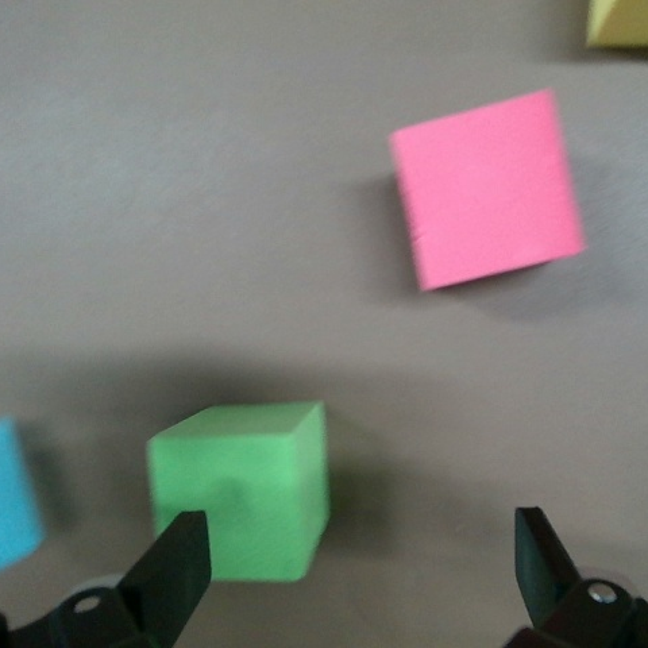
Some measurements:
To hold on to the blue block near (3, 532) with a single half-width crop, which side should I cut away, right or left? right
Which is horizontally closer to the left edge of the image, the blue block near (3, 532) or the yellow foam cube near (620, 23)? the blue block
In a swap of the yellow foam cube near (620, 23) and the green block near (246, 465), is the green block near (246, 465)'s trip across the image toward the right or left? right
